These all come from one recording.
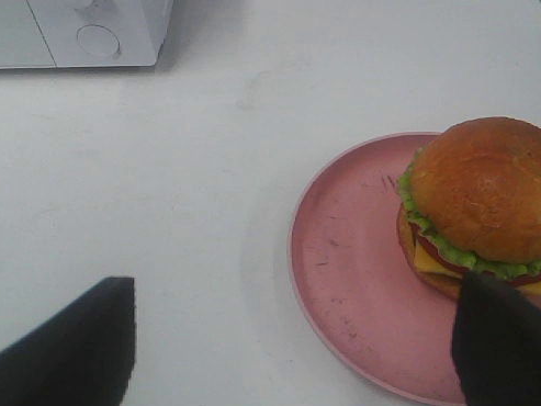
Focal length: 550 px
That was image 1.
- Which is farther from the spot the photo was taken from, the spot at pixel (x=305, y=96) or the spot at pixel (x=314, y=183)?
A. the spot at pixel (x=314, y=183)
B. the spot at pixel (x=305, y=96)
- B.
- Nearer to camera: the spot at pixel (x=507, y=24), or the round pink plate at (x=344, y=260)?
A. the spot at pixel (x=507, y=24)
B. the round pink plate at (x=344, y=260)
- B.
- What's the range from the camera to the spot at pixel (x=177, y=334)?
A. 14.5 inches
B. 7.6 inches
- A.
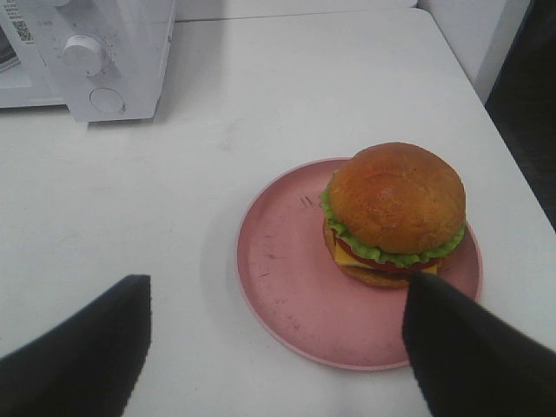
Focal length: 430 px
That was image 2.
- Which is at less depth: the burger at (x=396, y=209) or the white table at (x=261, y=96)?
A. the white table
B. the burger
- B.
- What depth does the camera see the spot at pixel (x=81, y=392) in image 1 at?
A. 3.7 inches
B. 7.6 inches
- A.
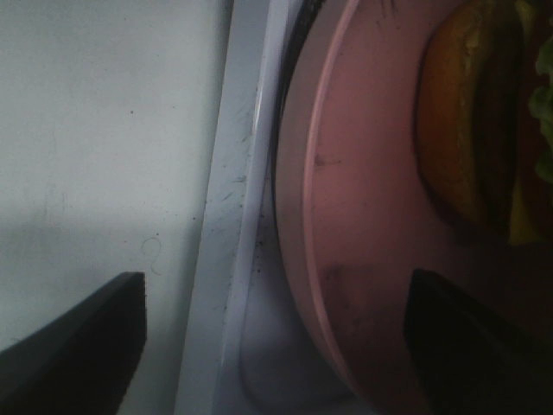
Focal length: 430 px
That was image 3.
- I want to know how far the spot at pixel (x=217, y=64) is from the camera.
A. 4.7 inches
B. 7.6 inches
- B.
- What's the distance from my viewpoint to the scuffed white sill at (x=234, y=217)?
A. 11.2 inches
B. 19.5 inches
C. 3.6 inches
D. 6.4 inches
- D.
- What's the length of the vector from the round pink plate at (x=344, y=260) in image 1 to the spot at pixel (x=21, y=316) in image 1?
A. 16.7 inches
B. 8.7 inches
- B.
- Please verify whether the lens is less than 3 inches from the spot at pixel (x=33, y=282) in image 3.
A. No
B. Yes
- A.
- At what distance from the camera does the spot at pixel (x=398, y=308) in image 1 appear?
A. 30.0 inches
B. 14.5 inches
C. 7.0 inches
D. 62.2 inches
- B.
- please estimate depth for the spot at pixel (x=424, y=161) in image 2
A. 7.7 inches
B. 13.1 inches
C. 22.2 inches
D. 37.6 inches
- B.
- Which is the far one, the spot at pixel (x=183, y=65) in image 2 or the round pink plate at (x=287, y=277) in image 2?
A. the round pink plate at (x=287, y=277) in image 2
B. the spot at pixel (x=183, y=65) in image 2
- B.
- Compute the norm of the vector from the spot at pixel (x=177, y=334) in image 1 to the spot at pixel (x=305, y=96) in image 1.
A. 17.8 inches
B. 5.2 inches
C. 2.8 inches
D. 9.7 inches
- D.
